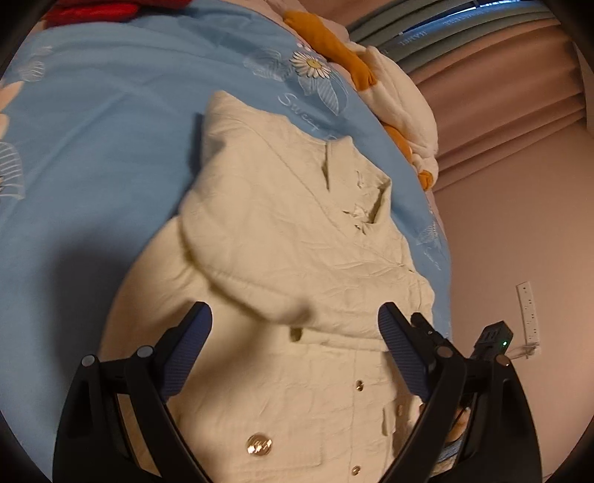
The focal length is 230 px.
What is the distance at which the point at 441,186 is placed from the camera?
1405 millimetres

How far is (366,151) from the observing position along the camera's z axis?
1.301ft

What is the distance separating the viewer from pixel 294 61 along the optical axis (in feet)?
0.928

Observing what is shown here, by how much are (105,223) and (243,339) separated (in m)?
0.127

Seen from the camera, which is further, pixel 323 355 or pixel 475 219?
pixel 475 219

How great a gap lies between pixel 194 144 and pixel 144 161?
0.056 m

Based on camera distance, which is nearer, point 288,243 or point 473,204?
point 288,243

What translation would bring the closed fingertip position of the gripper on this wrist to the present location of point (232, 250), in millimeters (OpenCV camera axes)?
(-43, -31, 17)

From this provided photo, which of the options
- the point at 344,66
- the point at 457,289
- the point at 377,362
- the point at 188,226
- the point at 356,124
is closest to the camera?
the point at 188,226

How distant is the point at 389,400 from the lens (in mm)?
258

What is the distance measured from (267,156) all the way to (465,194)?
164.8cm

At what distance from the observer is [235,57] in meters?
0.257

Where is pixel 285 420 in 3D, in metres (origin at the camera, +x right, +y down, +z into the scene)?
(-0.010, 0.140, 0.141)

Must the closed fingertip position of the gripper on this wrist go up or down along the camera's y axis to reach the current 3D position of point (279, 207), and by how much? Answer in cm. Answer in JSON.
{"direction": "up", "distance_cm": 6.4}

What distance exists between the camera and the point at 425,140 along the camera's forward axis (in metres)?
0.581

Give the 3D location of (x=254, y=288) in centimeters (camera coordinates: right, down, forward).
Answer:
(-3.1, 3.1, 15.8)

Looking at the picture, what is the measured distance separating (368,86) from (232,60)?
0.362 metres

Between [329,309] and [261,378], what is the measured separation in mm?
83

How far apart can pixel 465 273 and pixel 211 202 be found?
1444mm

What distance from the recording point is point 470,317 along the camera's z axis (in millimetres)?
965

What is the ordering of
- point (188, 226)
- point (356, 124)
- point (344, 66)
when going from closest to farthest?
point (188, 226), point (356, 124), point (344, 66)

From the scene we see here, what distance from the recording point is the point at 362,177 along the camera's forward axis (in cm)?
39.3

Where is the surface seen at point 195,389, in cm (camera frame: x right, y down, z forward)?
(-6.4, 9.0, 11.0)

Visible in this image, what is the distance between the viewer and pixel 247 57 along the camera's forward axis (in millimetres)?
264

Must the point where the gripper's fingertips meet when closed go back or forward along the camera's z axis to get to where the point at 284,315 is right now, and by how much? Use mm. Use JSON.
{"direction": "forward", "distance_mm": 45}

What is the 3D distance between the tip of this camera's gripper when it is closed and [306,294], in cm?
5.1

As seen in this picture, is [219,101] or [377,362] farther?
[377,362]
